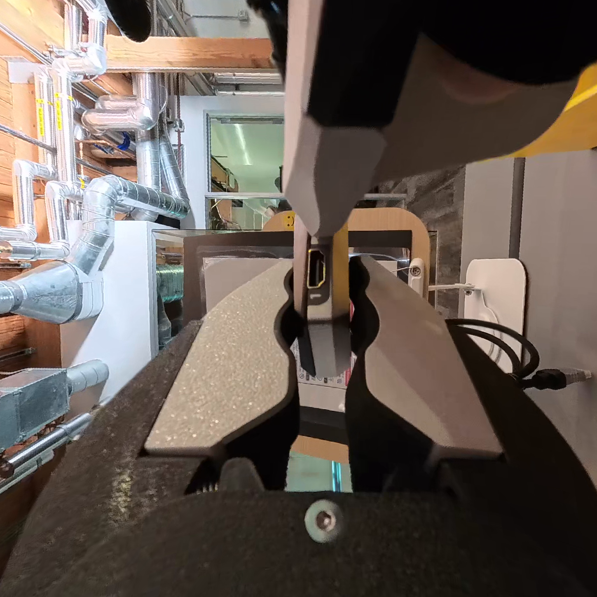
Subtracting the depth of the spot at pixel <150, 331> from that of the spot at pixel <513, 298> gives -2.5 meters.
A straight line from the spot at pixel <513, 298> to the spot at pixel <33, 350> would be 3.6 meters long.
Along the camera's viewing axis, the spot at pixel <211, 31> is 4.5 meters out.
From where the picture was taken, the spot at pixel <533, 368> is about 0.3 meters away.
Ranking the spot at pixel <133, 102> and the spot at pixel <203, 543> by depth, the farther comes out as the spot at pixel <133, 102>.
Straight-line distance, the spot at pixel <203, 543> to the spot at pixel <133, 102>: 3.8 meters.
